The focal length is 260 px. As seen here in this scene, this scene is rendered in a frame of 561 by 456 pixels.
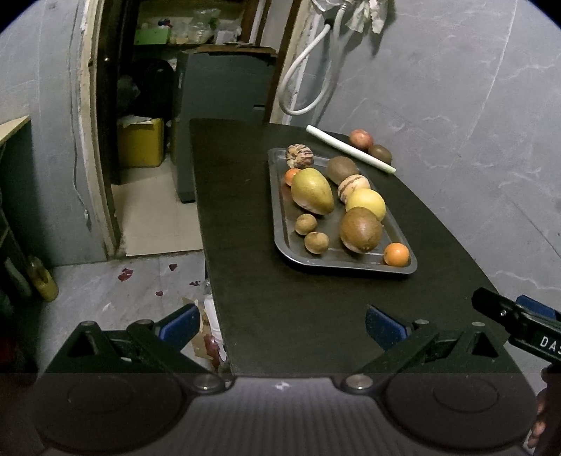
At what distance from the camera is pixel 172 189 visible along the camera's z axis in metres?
1.499

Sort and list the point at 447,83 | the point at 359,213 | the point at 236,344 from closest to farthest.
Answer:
1. the point at 236,344
2. the point at 359,213
3. the point at 447,83

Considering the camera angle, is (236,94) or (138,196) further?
(138,196)

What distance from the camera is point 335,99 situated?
780 millimetres

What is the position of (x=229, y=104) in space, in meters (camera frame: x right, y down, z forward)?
(-0.266, -0.676, 1.117)

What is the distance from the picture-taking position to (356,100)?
2.263 feet

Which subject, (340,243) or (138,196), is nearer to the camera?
(340,243)

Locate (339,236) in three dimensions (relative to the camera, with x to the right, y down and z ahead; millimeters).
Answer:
(75, -9, 348)

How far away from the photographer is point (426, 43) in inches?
16.15

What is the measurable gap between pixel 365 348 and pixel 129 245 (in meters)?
1.240

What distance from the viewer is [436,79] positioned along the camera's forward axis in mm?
423

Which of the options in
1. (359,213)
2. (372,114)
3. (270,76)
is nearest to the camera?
(359,213)

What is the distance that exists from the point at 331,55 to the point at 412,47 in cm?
35.7

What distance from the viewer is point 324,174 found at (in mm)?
479

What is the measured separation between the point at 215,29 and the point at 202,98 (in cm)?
103.0

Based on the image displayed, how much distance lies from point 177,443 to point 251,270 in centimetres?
23.9

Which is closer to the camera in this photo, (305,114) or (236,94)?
(305,114)

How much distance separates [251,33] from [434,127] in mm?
1734

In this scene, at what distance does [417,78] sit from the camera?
18.45 inches

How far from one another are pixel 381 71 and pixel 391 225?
1.631ft

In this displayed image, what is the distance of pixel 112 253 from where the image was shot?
104.0 centimetres

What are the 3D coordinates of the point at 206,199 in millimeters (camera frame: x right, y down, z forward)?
(-108, -61, 343)

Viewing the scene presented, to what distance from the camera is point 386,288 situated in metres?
0.302
